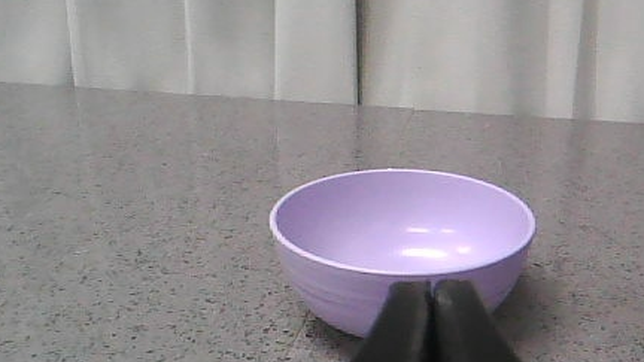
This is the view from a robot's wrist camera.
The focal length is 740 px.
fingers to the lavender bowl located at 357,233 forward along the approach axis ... 27.4 cm.
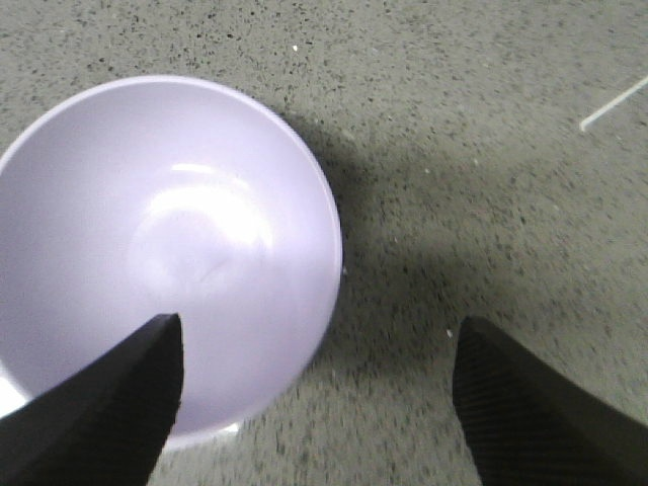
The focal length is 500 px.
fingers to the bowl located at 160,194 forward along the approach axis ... 12.2 cm.
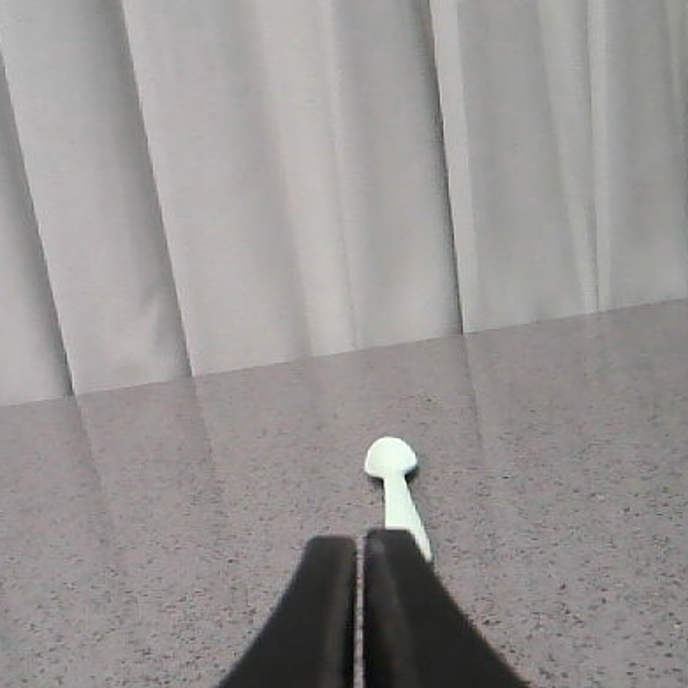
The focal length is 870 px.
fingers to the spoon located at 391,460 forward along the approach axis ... 36.9 cm.
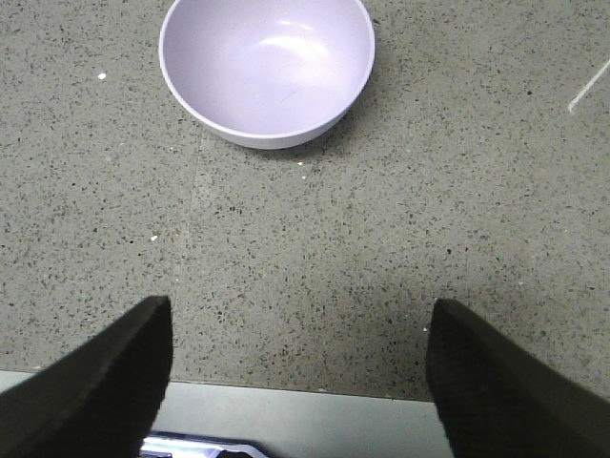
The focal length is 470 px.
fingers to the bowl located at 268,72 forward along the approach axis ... 25.6 cm.
